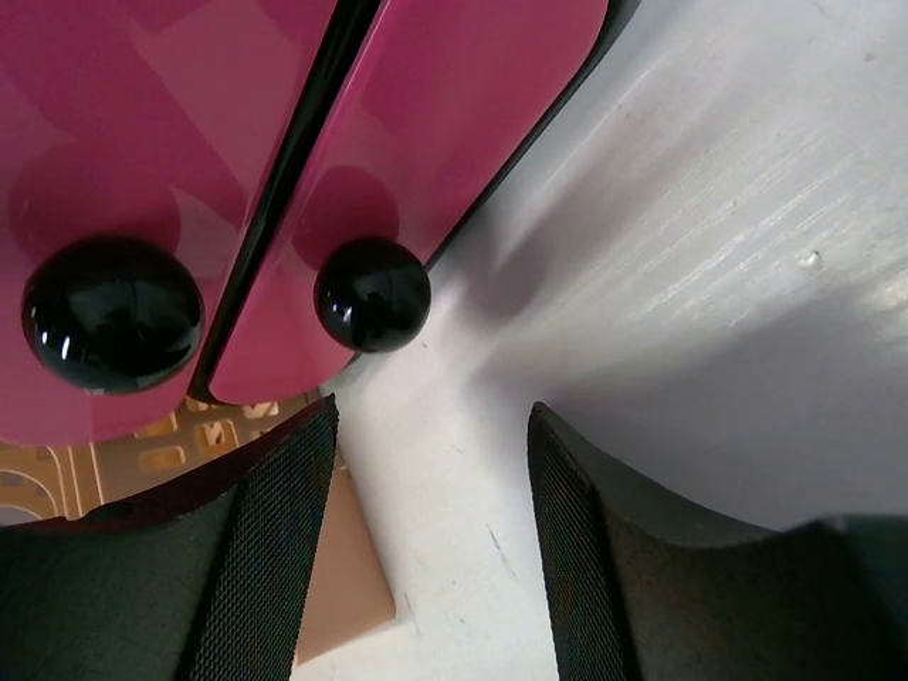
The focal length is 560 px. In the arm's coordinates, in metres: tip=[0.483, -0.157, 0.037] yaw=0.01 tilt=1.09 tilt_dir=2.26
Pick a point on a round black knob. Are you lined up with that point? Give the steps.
Round black knob: pixel (111, 308)
Spot straight below the gripper: (491, 399)
Offset right in the image: about 0.002 m
Offset up in the image: about 0.029 m
Image right, in the arm's axes = (cos(yaw), sin(yaw)) = (cos(0.01), sin(0.01)) = (1.000, 0.010)
Image up, in the arm's axes = (-sin(yaw), cos(yaw)) = (-0.010, 1.000)
Move = offset right * image right + offset up * image up = 0.002 * (1.000, 0.010) + 0.029 * (-0.010, 1.000) = (0.002, 0.029) m
Target = tip + move = (0.483, -0.157) + (0.002, 0.029) = (0.485, -0.128) m
Distance to move = sqrt(0.002^2 + 0.029^2) = 0.029 m
Lined up (within 0.02 m)? 0.029 >= 0.02, so no
